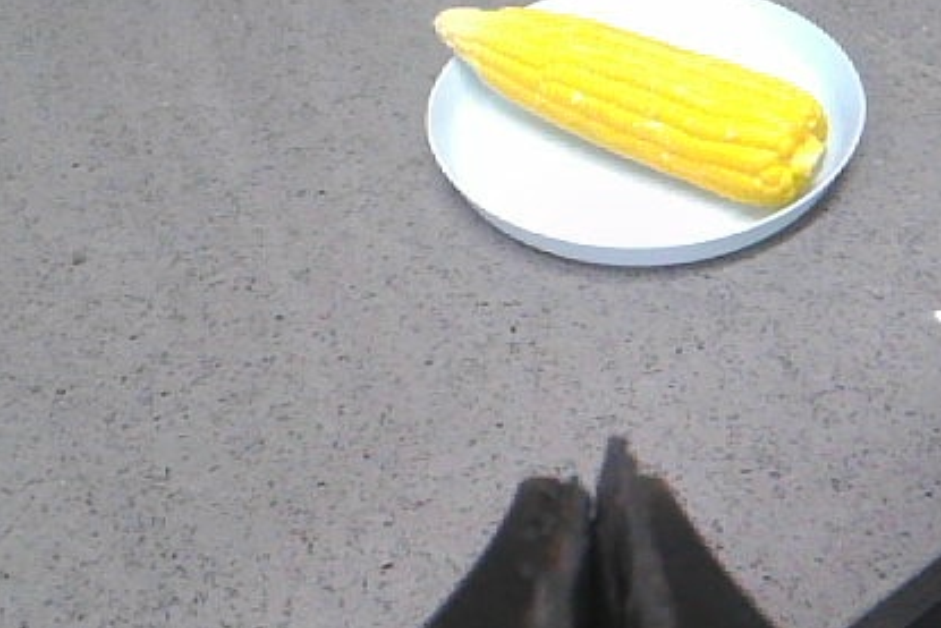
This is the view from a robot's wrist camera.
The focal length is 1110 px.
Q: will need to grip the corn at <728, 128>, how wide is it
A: 4.7 cm
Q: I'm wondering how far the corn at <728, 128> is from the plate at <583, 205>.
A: 6.8 cm
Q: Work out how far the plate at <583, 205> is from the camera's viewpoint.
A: 44.8 cm
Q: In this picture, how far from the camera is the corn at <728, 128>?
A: 41.8 cm
